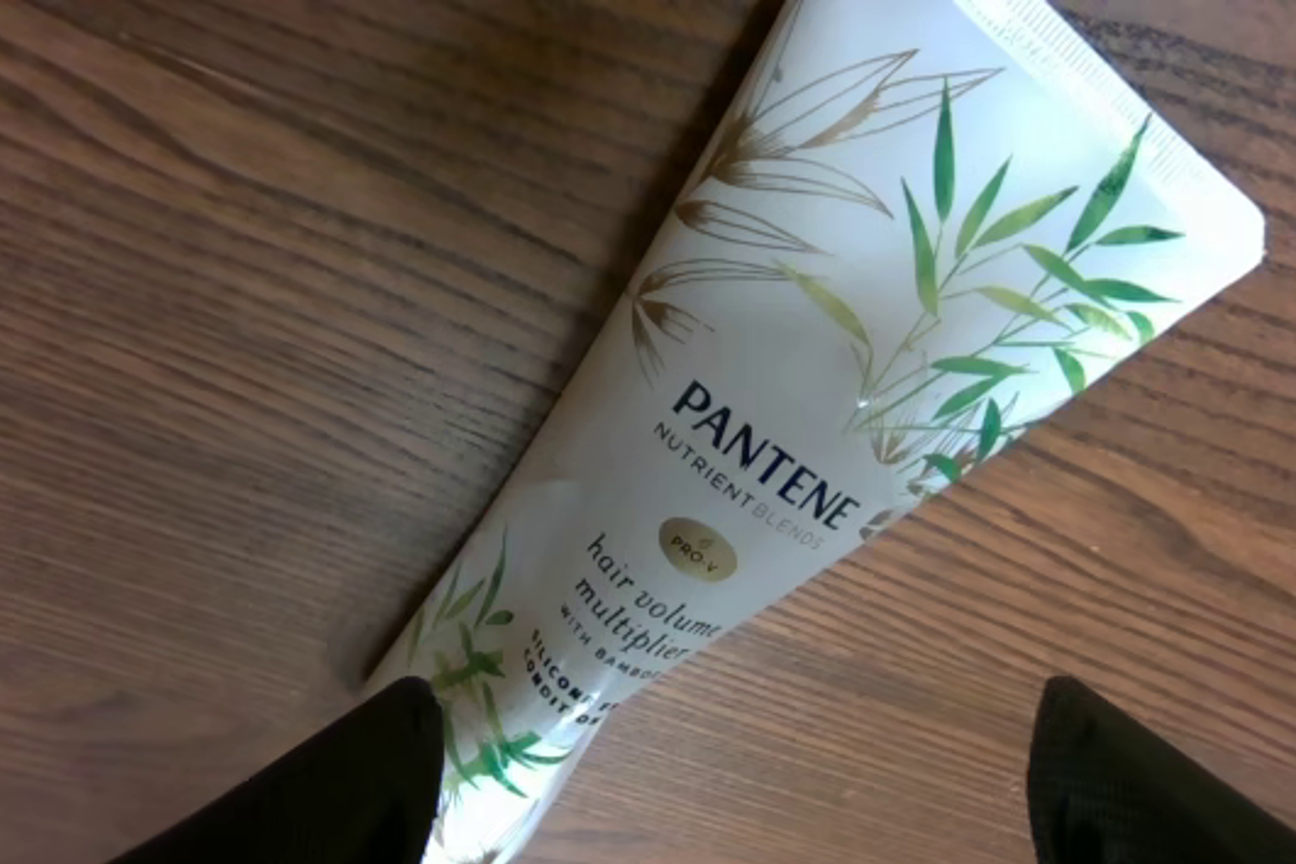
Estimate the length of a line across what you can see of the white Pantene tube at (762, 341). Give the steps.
True span ~ 15.7 cm
Opposite edges: (411, 622), (1107, 67)
Span in pixels = sqrt((1107 - 411)**2 + (622 - 67)**2) = 890 px
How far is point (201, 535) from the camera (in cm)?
17.2
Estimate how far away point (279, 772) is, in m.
0.070
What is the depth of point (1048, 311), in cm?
11.1
